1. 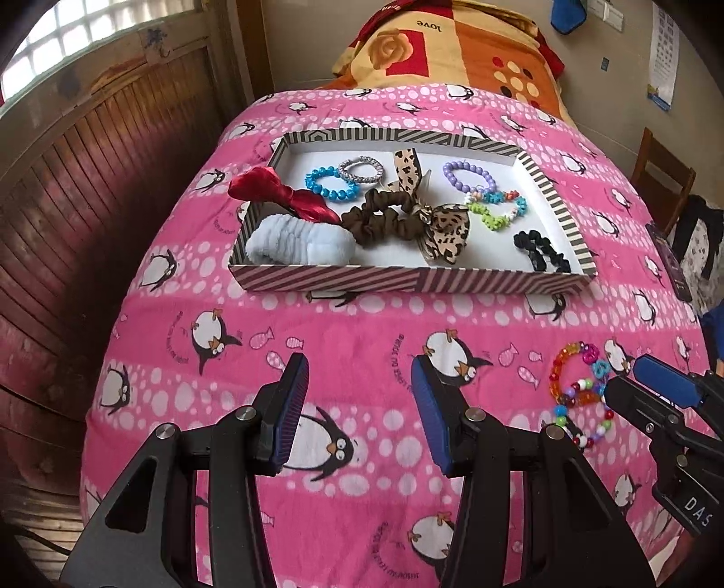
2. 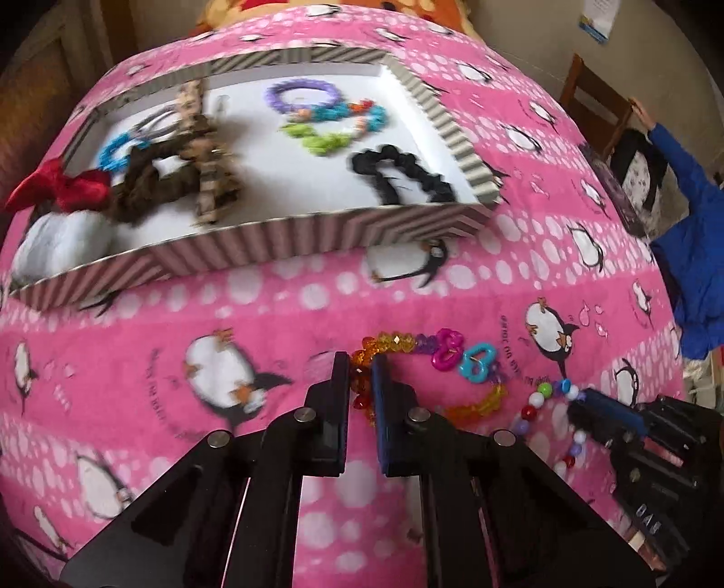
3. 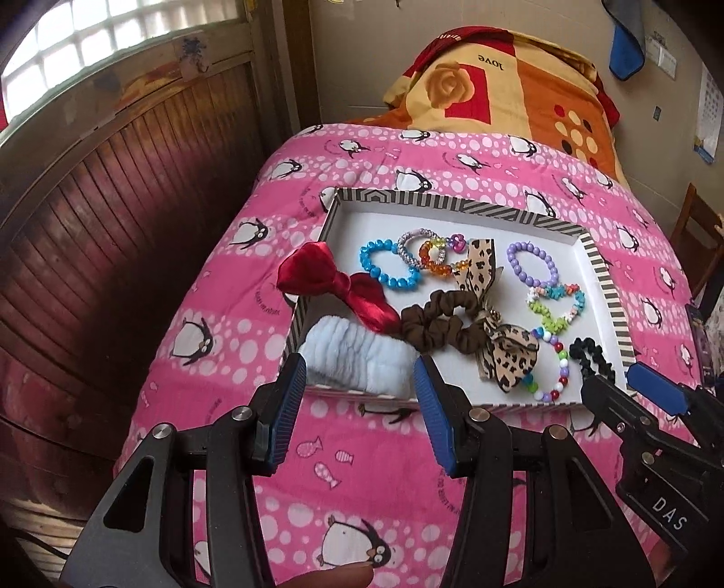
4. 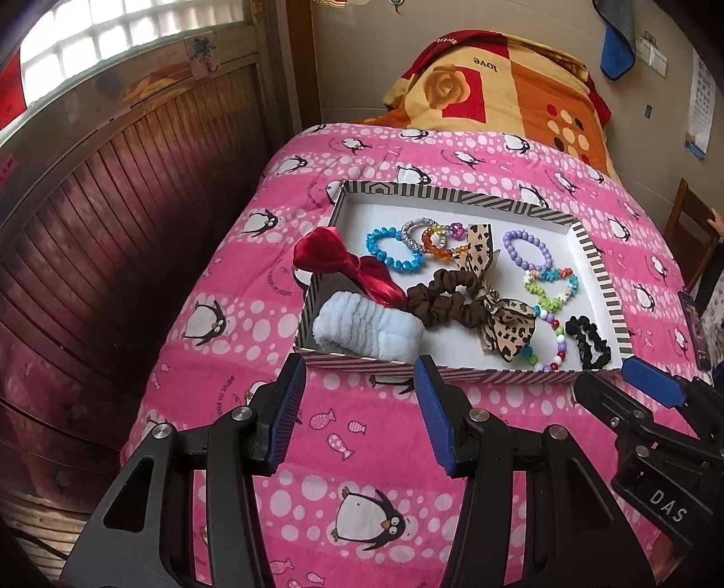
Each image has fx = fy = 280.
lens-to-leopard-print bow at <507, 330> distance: 21.4 centimeters
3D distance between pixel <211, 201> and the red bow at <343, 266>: 36.5 centimeters
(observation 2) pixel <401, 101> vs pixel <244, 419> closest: pixel <244, 419>
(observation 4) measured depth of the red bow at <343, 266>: 24.0 centimeters
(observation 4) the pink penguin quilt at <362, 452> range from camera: 18.7 centimeters
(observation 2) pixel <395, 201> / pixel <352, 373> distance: 9.3 centimeters
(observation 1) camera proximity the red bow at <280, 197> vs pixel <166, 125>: the red bow at <280, 197>
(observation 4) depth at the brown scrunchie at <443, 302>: 23.7 centimeters
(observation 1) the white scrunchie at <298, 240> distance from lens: 21.0 centimeters
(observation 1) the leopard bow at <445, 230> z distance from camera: 22.7 centimeters
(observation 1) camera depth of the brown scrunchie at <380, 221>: 24.1 centimeters
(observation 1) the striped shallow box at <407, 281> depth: 20.8 centimeters
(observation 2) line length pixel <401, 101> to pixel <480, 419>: 25.7 centimeters
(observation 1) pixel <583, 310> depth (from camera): 21.4 centimeters
